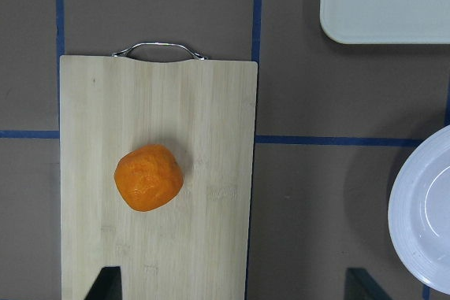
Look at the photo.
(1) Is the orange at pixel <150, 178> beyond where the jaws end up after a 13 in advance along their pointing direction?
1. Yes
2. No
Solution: 2
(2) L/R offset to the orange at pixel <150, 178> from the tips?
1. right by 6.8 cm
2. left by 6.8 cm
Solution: 2
